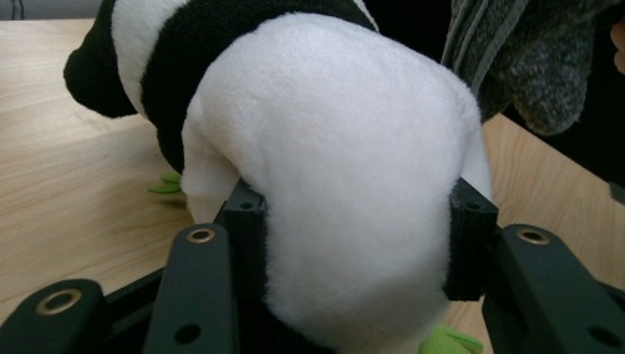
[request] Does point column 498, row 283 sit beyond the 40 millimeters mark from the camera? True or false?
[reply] True
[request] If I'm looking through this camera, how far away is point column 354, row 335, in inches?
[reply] Its depth is about 3.2 inches.
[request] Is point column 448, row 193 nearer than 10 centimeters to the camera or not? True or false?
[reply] True
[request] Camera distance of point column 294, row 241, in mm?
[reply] Roughly 80 millimeters.
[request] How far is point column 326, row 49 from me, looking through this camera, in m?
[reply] Roughly 0.084 meters from the viewpoint.
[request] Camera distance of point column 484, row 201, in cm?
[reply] The depth is 7.9 centimeters.
